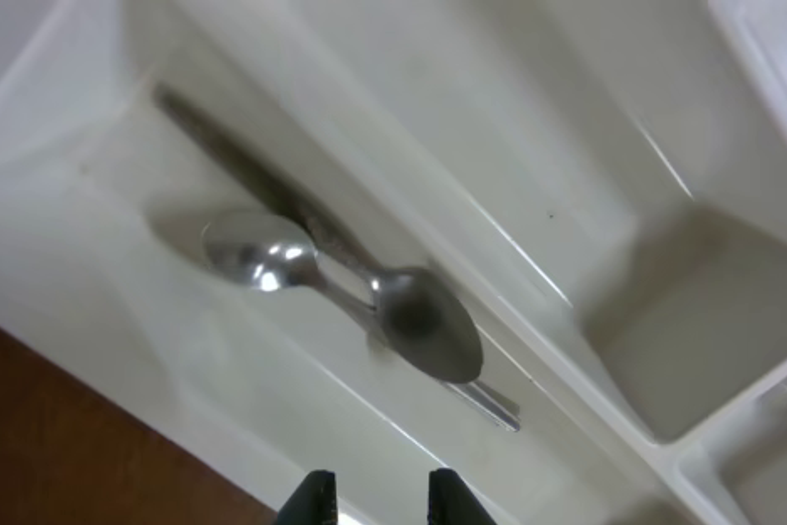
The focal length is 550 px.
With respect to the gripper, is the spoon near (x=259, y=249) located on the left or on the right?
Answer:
left
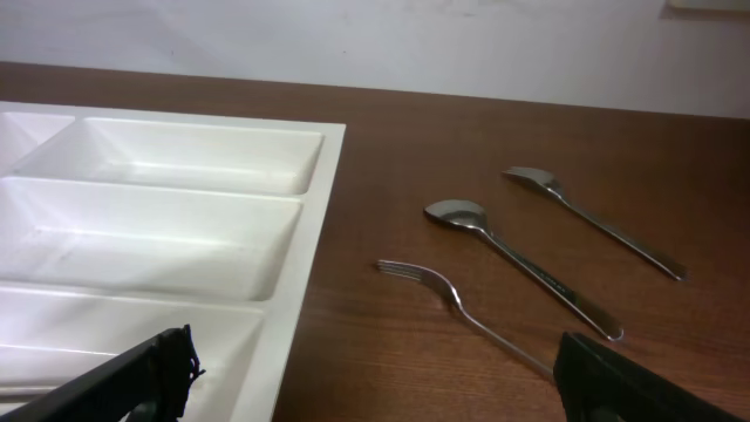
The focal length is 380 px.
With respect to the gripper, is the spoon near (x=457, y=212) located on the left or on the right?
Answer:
right
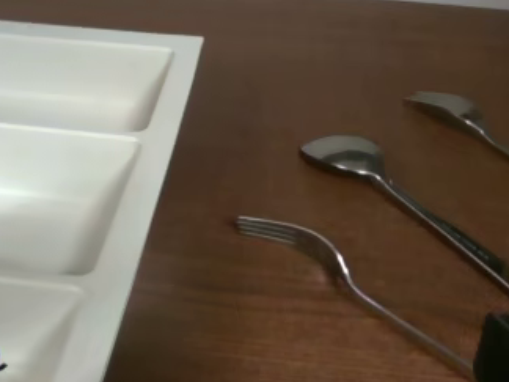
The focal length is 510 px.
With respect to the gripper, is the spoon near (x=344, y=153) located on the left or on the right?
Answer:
right
